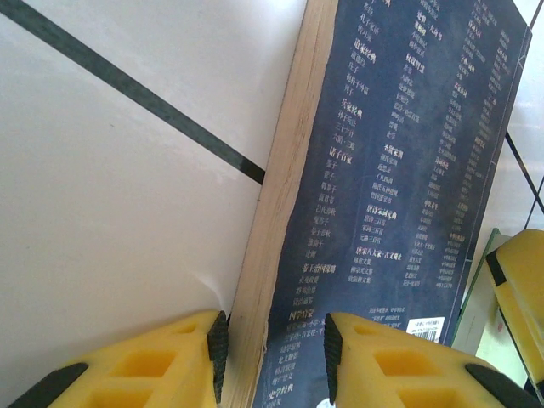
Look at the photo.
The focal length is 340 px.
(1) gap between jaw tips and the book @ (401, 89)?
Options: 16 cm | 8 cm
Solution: 8 cm
